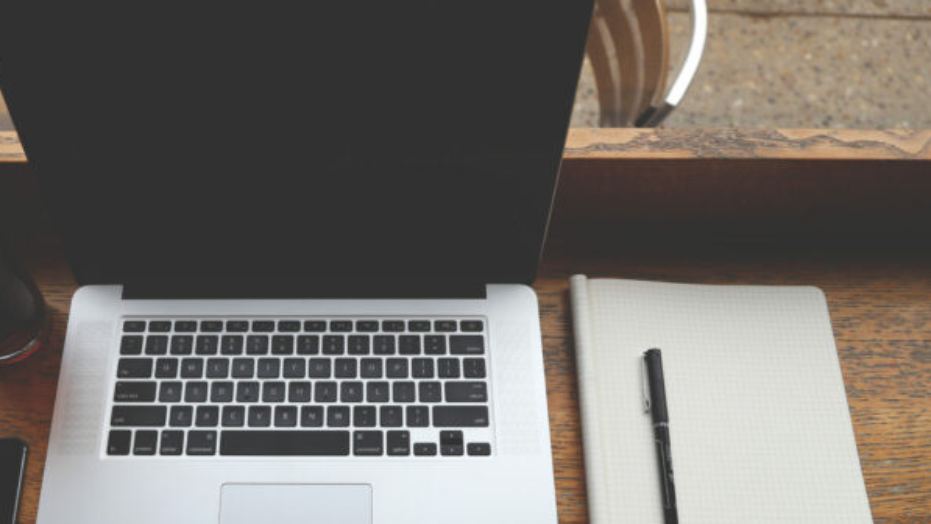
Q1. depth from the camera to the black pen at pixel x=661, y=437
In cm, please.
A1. Estimated at 58.2 cm.

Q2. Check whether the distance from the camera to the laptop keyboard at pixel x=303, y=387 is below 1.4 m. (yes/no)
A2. Yes.

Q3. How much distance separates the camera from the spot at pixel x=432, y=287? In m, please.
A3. Estimated at 0.623 m.

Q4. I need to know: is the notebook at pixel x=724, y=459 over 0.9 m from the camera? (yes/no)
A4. No.

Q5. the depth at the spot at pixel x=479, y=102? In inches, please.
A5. It's about 19.5 in away.

